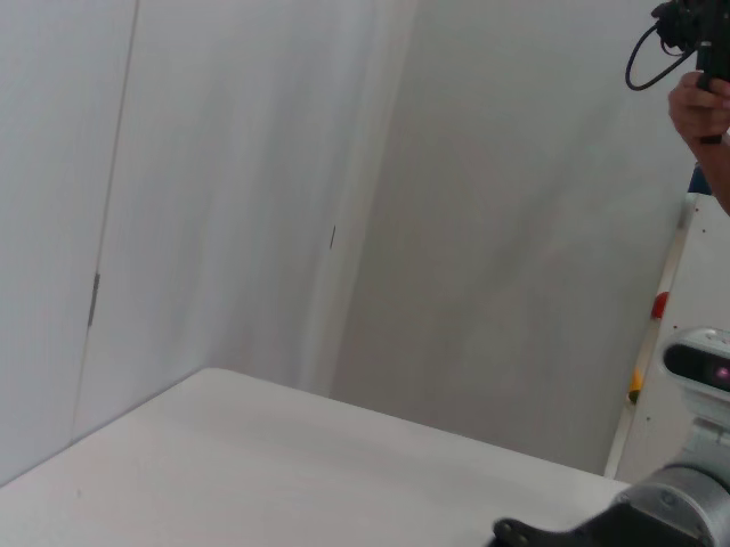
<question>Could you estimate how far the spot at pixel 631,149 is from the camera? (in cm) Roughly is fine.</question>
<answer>Roughly 152 cm from the viewpoint.</answer>
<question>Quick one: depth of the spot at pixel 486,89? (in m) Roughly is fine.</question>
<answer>It's 1.55 m away.</answer>
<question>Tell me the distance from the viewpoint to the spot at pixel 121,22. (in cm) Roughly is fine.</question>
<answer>Around 48 cm.</answer>
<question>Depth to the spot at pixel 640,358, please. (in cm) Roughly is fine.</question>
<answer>Looks like 157 cm.</answer>
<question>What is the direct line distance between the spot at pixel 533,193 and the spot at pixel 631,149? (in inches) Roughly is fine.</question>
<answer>Best guess: 9 in.</answer>
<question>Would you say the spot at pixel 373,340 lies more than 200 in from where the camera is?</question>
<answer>no</answer>
